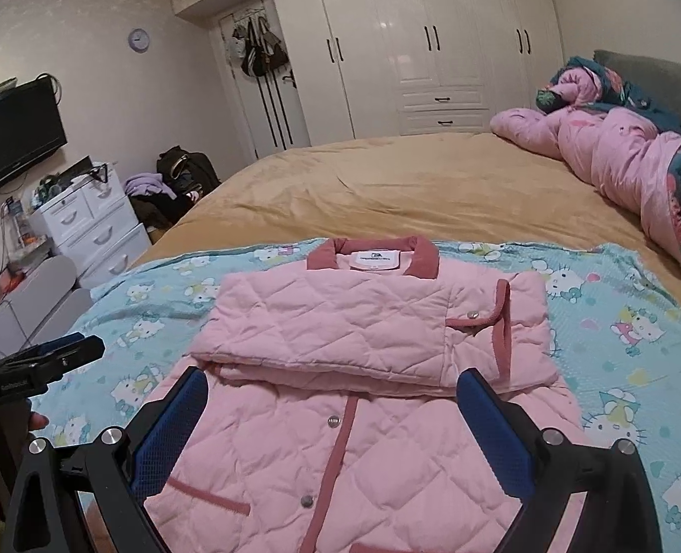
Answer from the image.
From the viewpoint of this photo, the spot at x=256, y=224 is 87.8 centimeters away.
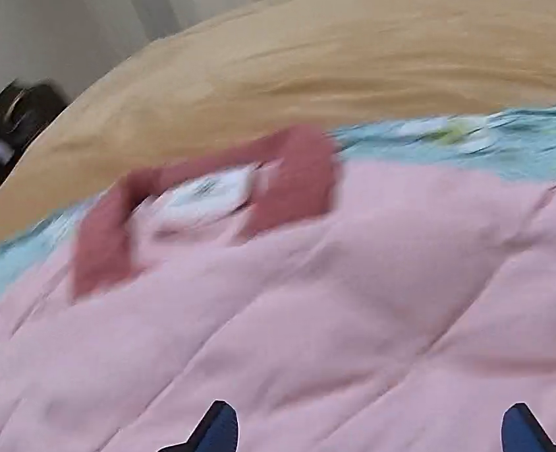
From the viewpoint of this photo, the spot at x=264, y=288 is 18.5 centimeters away.
